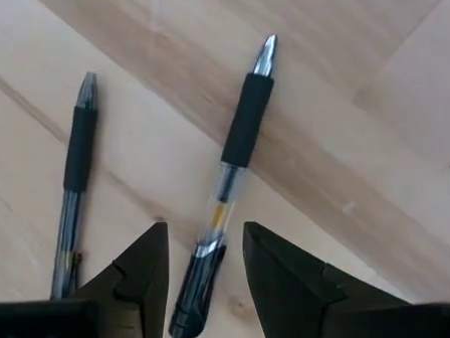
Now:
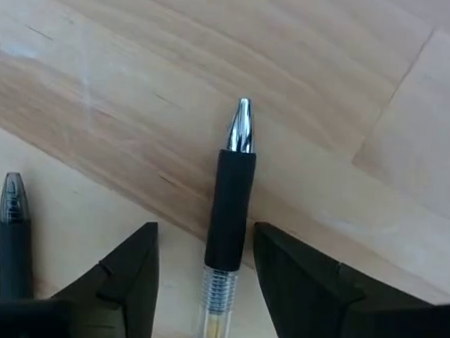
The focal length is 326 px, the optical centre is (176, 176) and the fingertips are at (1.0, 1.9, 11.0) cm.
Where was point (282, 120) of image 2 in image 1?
[300, 57]
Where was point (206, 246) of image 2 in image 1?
[223, 150]
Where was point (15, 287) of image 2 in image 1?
[78, 164]
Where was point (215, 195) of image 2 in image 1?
[236, 111]
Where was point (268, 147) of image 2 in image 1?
[286, 79]
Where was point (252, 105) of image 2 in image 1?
[278, 41]
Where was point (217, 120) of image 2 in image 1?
[248, 52]
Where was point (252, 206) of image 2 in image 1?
[265, 124]
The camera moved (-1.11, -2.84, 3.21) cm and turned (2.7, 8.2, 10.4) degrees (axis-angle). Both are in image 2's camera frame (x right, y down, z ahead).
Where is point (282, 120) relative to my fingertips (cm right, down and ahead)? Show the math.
Same point in image 1: (300, 57)
Lens distortion: small
Corrected for the turn = (300, 57) rotated by (-2.7, -8.2, -10.4) degrees = (227, 63)
Parallax in y = 63 - 120 = -57 px
Pixels from centre = 63 - 176 = -113 px
Depth = (focal length * move down - pixels from centre * move ahead) / parallax = (326 * (-2.84) - (-113) * 3.21) / (-57) = (-925.84 - (-362.73)) / (-57) = -563.11 / (-57) = 9.9 cm
Right of the camera = (x - centre x) * depth / focal length = (282 - 176) * 9.9 / 326 = 3.2 cm
Down from the camera = (y - centre y) * depth / focal length = (120 - 176) * 9.9 / 326 = -1.7 cm
From the fingertips = (right, down, depth) - fingertips = (3.2, -1.7, 9.9) - (1.0, 1.9, 11.0) = (2.2, -3.6, -1.1) cm
Between the fingers? no
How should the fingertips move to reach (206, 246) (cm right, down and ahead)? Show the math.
Same point in image 1: (223, 150)
Lens distortion: small
Corrected for the turn = (223, 150) rotated by (-2.7, -8.2, -10.4) degrees = (172, 162)
Parallax in y = 162 - 246 = -84 px
Pixels from centre = 162 - 176 = -14 px
Depth = (focal length * move down - pixels from centre * move ahead) / parallax = (326 * (-2.84) - (-14) * 3.21) / (-84) = (-925.84 - (-44.94)) / (-84) = -880.9 / (-84) = 10.5 cm
Right of the camera = (x - centre x) * depth / focal length = (206 - 176) * 10.5 / 326 = 1.0 cm
Down from the camera = (y - centre y) * depth / focal length = (246 - 176) * 10.5 / 326 = 2.3 cm
From the fingertips = (right, down, depth) - fingertips = (1.0, 2.3, 10.5) - (1.0, 1.9, 11.0) = (0.0, 0.4, -0.5) cm
Between the fingers? yes
